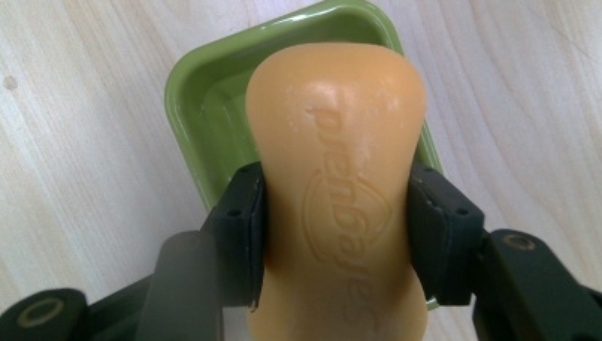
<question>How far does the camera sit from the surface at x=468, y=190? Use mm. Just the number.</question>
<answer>163</answer>
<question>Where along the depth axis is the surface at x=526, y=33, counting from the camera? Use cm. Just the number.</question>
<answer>15.7</answer>
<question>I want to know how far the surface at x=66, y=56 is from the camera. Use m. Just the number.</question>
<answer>0.153</answer>
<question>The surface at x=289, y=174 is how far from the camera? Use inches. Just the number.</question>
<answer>3.2</answer>
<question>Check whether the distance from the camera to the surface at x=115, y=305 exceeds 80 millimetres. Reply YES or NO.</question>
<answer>NO.</answer>
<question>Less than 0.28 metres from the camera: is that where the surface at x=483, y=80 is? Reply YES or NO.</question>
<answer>YES.</answer>
